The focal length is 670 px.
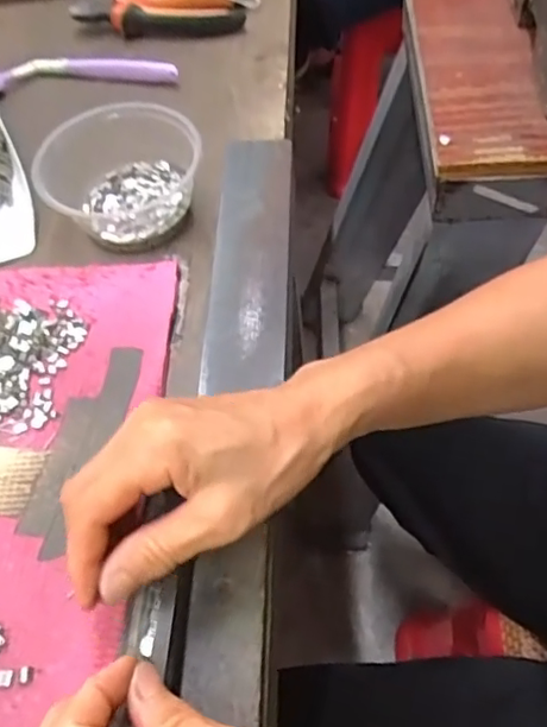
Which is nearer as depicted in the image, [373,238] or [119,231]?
[119,231]

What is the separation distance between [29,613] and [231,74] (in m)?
0.439

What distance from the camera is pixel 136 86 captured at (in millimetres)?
551

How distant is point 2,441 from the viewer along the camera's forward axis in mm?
374

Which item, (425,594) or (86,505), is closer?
(86,505)

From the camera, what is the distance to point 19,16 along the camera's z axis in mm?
616

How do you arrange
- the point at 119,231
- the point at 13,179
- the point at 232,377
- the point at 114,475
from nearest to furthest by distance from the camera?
1. the point at 114,475
2. the point at 232,377
3. the point at 119,231
4. the point at 13,179

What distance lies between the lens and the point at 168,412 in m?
0.281

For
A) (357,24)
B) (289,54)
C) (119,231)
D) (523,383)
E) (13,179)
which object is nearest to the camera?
(523,383)

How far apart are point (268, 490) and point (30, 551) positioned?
0.139 meters

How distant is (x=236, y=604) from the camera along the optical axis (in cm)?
33.1

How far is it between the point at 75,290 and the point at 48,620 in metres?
0.198

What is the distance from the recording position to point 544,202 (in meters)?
0.557

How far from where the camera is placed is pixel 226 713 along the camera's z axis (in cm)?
30.4

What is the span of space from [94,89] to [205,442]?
405 millimetres

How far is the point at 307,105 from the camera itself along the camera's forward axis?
65.09 inches

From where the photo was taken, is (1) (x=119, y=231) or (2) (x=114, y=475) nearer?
(2) (x=114, y=475)

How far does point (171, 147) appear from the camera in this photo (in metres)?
0.466

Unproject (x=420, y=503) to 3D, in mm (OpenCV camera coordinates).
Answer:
(136, 129, 624)

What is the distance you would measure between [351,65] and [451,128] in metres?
0.839

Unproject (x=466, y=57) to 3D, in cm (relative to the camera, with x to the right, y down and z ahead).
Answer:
(17.4, -27.5, 59.3)

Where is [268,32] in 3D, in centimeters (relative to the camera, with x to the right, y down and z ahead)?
(-0.5, -29.0, 58.1)

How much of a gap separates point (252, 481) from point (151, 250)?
0.228 m
